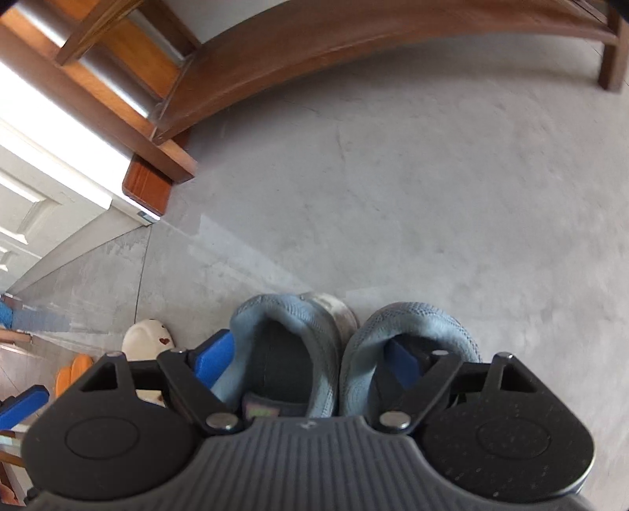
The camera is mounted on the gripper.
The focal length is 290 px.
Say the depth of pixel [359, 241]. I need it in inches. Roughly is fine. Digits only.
11
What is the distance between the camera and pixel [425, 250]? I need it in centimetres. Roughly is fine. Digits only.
25
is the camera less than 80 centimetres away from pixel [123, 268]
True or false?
true
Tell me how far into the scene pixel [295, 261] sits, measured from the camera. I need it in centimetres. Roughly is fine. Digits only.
30
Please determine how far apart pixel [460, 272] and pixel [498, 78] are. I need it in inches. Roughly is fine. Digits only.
11
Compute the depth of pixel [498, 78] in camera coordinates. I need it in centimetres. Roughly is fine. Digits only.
27
